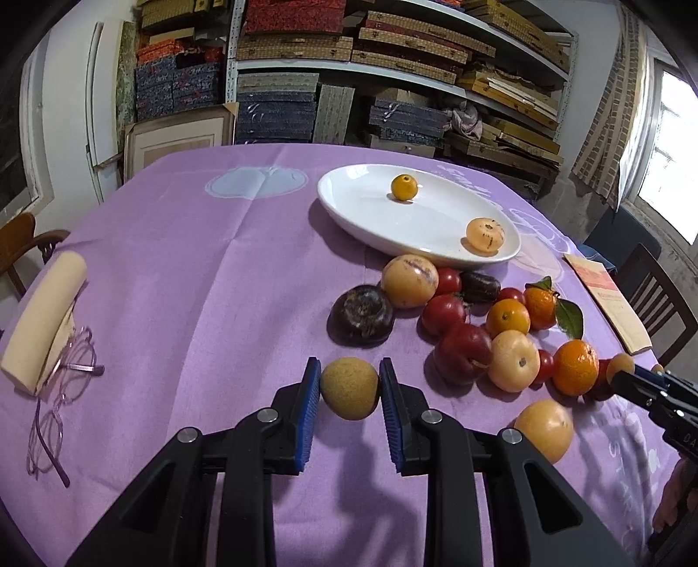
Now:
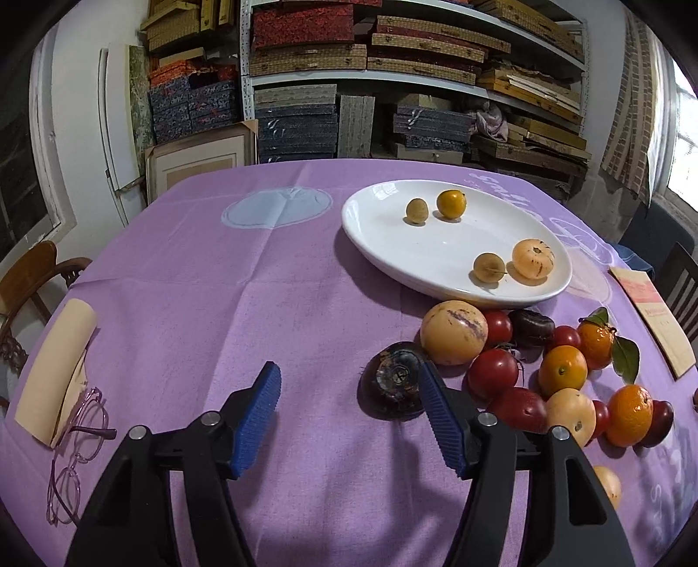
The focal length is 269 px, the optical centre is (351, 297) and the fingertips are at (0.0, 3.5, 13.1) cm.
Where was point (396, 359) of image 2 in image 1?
[360, 295]
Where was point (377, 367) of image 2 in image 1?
[344, 301]
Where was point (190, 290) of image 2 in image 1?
[177, 247]
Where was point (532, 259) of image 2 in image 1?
[484, 233]
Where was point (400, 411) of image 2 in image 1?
[363, 337]
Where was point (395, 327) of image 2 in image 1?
[360, 277]
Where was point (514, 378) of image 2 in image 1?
[462, 318]
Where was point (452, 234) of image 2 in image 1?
[414, 210]
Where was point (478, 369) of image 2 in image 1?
[430, 309]
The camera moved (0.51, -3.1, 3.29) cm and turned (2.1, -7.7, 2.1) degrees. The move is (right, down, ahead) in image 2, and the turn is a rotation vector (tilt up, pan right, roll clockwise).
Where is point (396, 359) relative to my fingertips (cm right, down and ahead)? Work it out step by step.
Match in image 1: (360, 295)
Lens distortion: small
Corrected for the turn = (360, 295) rotated by (-2.1, 7.7, -2.1) degrees = (397, 304)
Disparity in y = 304 − 359 = -55 px
Pixels from centre = 304 − 297 = 7 px
Depth = (focal length × move down − pixels from centre × move ahead) ÷ disparity = (269 × (-3.1) − 7 × 3.29) ÷ (-55) = (-833.9 − 23.03) ÷ (-55) = -856.93 ÷ (-55) = 15.6 cm
Right of the camera = (x − centre x) × depth ÷ focal length = (396 − 351) × 15.6 ÷ 269 = 2.6 cm
Down from the camera = (y − centre y) × depth ÷ focal length = (359 − 297) × 15.6 ÷ 269 = 3.6 cm
Offset = (right, down, depth) − fingertips = (2.6, 3.6, 15.6) − (0.0, 3.5, 13.1) = (2.6, 0.1, 2.5) cm
Between the fingers? no
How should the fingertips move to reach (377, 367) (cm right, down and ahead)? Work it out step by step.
Match in image 1: (344, 301)
Lens distortion: small
Corrected for the turn = (344, 301) rotated by (-2.1, 7.7, -2.1) degrees = (381, 311)
Disparity in y = 311 − 367 = -56 px
Pixels from centre = 311 − 297 = 14 px
Depth = (focal length × move down − pixels from centre × move ahead) ÷ disparity = (269 × (-3.1) − 14 × 3.29) ÷ (-56) = (-833.9 − 46.06) ÷ (-56) = -879.96 ÷ (-56) = 15.7 cm
Right of the camera = (x − centre x) × depth ÷ focal length = (377 − 351) × 15.7 ÷ 269 = 1.5 cm
Down from the camera = (y − centre y) × depth ÷ focal length = (367 − 297) × 15.7 ÷ 269 = 4.1 cm
Offset = (right, down, depth) − fingertips = (1.5, 4.1, 15.7) − (0.0, 3.5, 13.1) = (1.5, 0.6, 2.6) cm
Between the fingers? no
